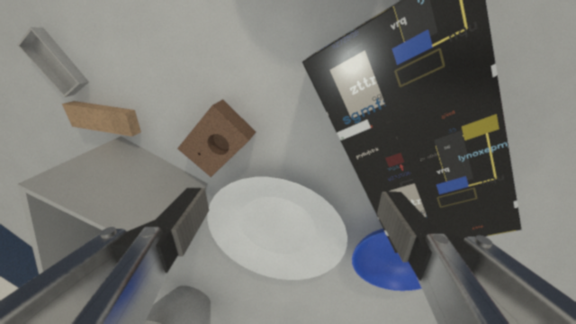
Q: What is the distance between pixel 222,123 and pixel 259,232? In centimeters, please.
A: 21
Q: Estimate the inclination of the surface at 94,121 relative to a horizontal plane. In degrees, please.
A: 0
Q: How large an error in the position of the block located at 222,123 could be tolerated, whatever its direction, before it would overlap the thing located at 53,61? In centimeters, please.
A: 15
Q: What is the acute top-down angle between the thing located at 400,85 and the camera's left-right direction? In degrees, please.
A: 60
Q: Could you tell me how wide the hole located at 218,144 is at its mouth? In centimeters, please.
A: 3
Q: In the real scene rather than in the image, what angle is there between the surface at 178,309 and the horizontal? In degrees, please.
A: 69
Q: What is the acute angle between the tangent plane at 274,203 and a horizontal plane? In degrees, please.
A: 0
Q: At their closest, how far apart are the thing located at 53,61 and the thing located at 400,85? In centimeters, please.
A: 30
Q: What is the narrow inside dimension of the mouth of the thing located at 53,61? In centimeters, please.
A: 4
